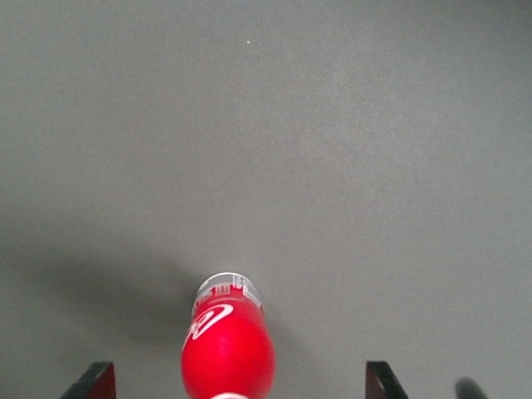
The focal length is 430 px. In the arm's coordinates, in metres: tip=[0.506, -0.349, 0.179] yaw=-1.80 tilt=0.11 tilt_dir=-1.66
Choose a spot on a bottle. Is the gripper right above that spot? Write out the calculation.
Bottle: pixel (226, 356)
Going straight down, the gripper lands at: (229, 308)
Offset right in the picture ≈ -0.002 m
Offset up in the picture ≈ -0.013 m
Picture right, in the arm's axes = (cos(yaw), sin(yaw)) = (cos(-1.80), sin(-1.80)) = (-0.227, -0.974)
Picture up, in the arm's axes = (-sin(yaw), cos(yaw)) = (0.974, -0.227)
Move = offset right × picture right + offset up × picture up = -0.002 × (-0.227, -0.974) + (-0.013) × (0.974, -0.227) = (-0.012, 0.005) m
Goal = tip + move = (0.506, -0.349) + (-0.012, 0.005) = (0.494, -0.344) m
Distance to move = √((-0.012)² + 0.005²) = 0.013 m
Lined up (within 0.02 m)? 0.013 < 0.02, so yes
